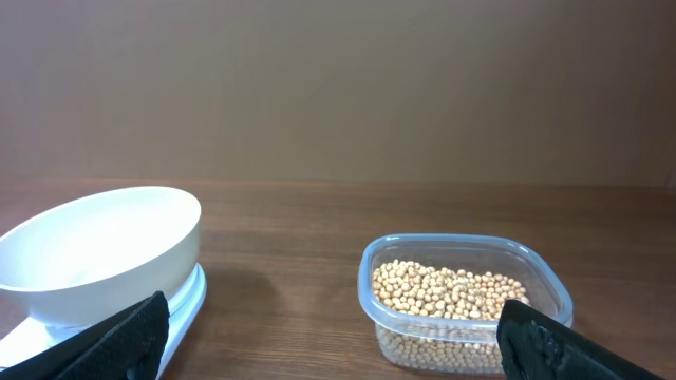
Q: Is the gap between the fingertips and the bowl @ (107, 248) smaller than 20 centimetres?
A: No
Q: Horizontal and vertical move so the jaws point at the scale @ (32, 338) in centimeters?
A: 26.6 centimetres to the left, then 17.1 centimetres down
Q: how far till the fingertips are even with the scale
Measure in centimeters.
A: About 14.3 centimetres
